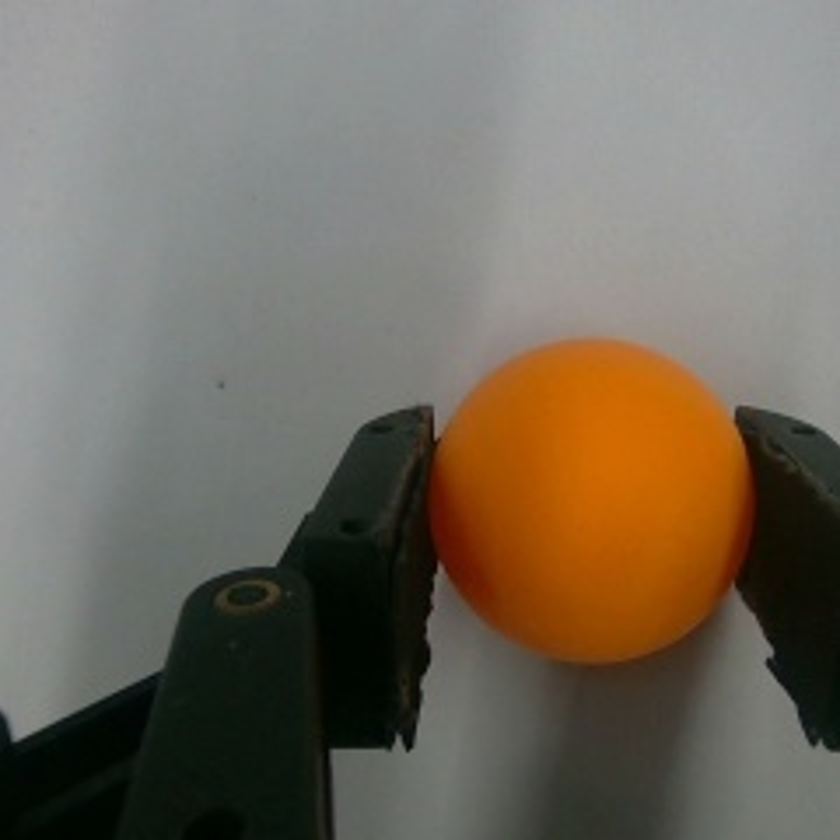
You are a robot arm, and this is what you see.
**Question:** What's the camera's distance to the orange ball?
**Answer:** 2.9 inches.

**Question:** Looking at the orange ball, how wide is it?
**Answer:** 1.4 inches.

